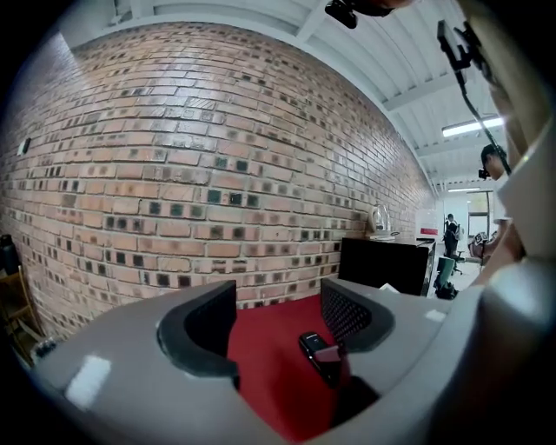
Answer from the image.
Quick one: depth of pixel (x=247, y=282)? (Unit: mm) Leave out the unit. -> 450
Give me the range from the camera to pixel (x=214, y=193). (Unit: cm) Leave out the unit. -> 39
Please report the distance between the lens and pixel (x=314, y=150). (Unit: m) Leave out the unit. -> 0.59
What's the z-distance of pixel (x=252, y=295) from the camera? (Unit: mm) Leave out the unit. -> 462
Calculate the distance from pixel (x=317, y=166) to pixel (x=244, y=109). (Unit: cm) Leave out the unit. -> 41
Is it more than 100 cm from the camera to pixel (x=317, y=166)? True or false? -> False.
